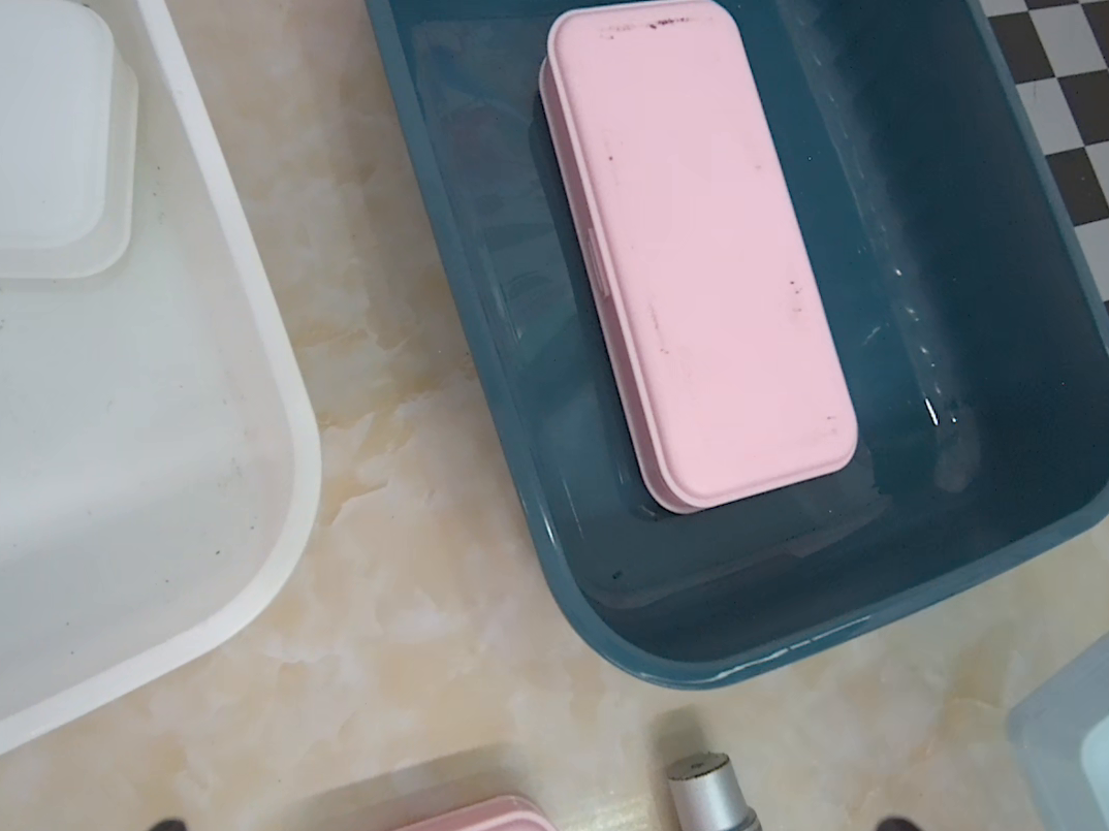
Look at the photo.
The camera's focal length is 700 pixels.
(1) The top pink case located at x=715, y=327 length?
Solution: 19.4 centimetres.
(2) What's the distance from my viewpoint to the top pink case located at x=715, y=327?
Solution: 27.0 centimetres.
